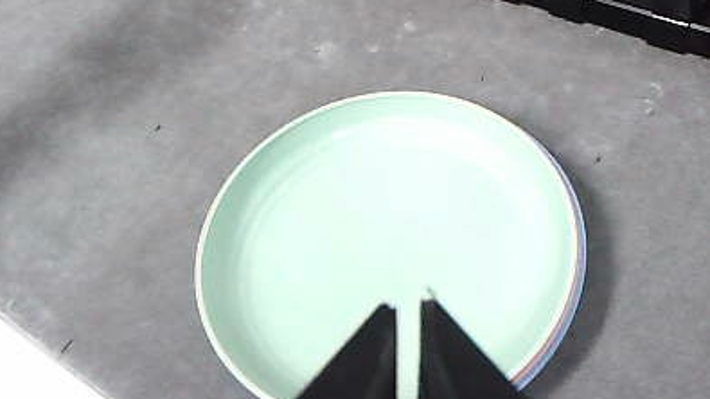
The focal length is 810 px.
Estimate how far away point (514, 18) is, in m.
0.54
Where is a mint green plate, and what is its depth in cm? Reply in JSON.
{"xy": [396, 200], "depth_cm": 47.4}
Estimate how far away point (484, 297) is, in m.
0.43
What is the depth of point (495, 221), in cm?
45.0
